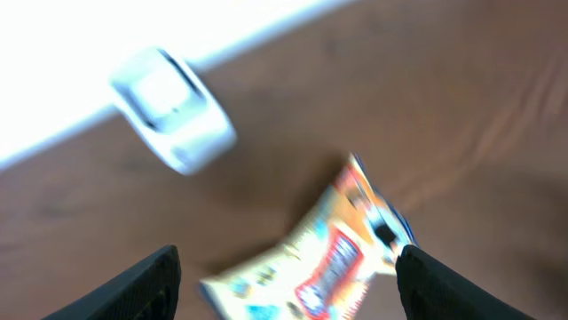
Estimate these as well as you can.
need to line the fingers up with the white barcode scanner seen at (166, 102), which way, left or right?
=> Left.
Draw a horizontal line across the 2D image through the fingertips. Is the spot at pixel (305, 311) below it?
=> Yes.
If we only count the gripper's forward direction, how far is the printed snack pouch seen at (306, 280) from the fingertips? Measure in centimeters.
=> 12.3 centimeters.
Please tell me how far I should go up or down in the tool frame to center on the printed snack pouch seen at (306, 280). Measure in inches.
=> 5.8 inches down.
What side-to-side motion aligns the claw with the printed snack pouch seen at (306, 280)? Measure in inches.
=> 0.8 inches right.
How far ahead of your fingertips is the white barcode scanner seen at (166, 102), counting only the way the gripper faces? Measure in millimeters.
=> 255 millimeters.
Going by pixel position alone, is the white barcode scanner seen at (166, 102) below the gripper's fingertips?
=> No.
